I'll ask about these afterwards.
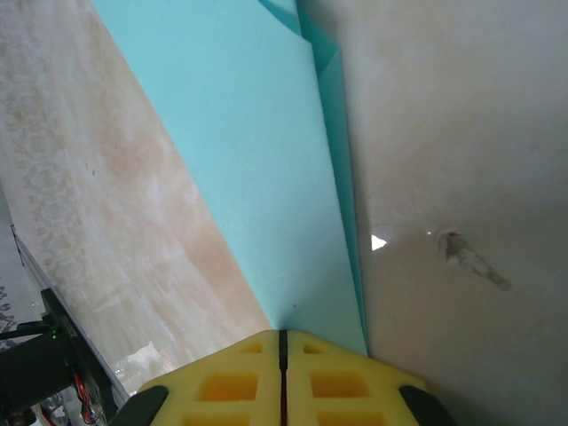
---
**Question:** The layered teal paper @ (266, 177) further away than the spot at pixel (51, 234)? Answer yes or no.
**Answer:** no

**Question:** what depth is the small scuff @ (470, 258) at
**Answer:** around 0.055 m

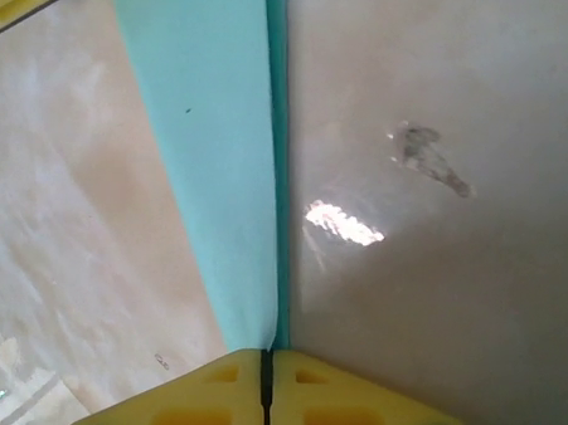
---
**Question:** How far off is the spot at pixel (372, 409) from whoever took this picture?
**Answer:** around 0.070 m

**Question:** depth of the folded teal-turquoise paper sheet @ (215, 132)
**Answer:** around 0.090 m

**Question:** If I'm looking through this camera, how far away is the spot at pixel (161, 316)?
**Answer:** around 0.117 m

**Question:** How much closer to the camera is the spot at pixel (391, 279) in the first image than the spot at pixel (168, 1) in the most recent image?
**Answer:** 0.022 m

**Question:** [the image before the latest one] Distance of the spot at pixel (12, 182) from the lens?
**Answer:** around 0.418 m

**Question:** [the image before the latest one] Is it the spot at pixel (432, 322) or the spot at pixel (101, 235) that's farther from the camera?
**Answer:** the spot at pixel (101, 235)

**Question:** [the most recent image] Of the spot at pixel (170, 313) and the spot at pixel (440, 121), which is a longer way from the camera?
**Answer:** the spot at pixel (170, 313)

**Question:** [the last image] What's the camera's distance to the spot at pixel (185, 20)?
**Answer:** around 0.088 m

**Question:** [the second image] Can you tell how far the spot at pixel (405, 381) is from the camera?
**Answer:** around 0.079 m

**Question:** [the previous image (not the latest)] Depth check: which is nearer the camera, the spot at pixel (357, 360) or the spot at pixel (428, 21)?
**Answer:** the spot at pixel (428, 21)

